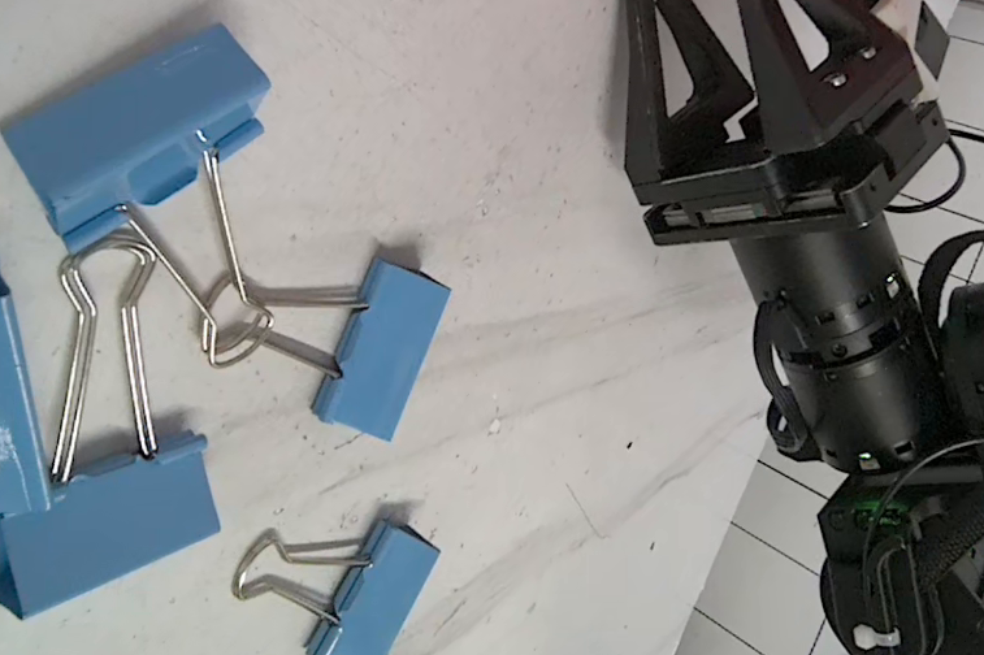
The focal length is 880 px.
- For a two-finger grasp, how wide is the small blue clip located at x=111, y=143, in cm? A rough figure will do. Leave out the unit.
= 3
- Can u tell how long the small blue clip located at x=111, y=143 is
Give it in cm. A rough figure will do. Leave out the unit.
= 5
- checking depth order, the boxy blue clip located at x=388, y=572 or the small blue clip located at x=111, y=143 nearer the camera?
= small blue clip
